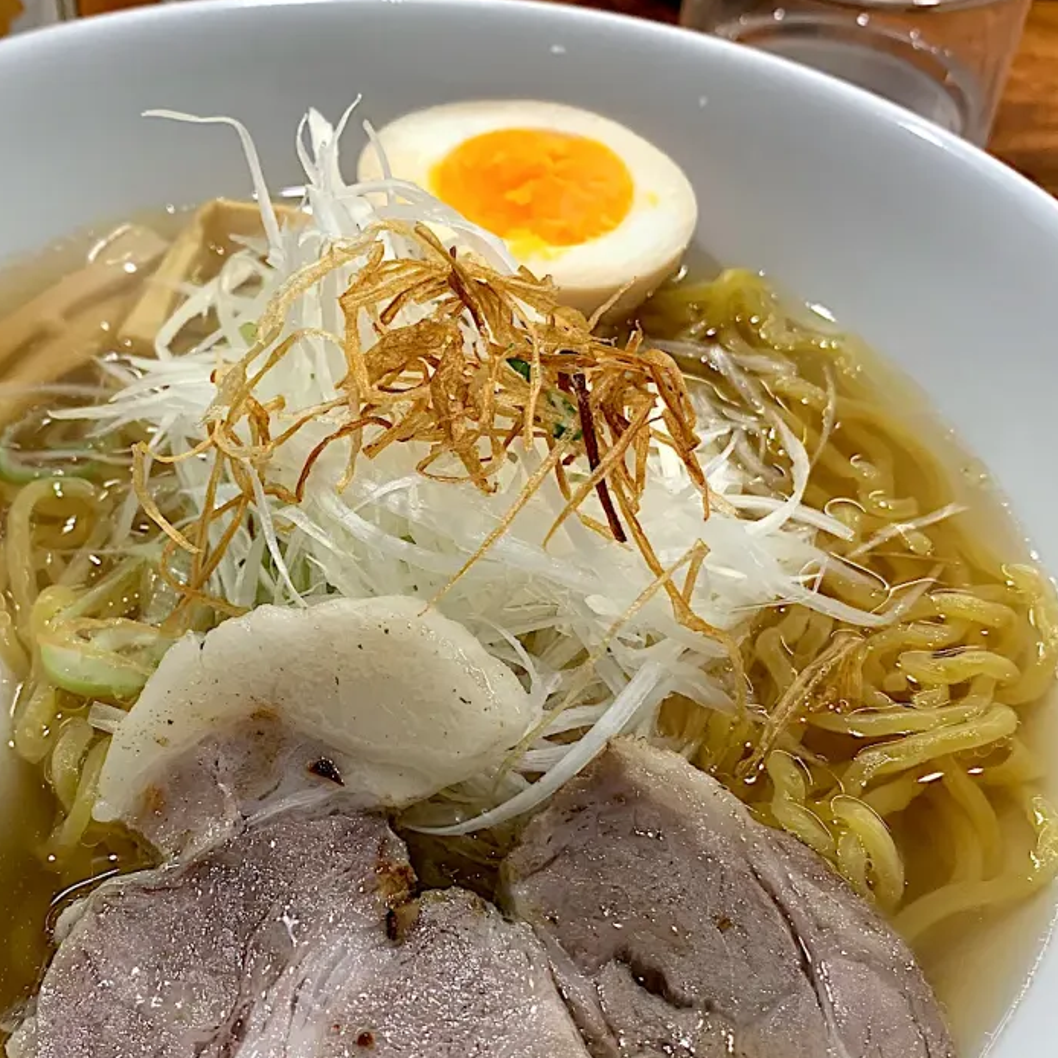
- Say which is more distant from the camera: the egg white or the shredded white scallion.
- the egg white
